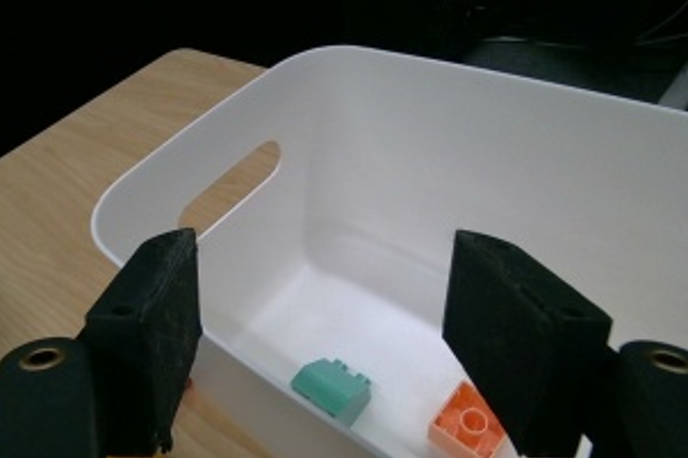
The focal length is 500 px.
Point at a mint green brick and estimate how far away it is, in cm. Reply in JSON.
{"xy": [333, 388], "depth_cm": 27.0}
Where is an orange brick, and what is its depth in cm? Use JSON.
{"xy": [468, 424], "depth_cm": 25.9}
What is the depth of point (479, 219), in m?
0.290
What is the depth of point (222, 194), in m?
0.441
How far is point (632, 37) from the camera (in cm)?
130.4
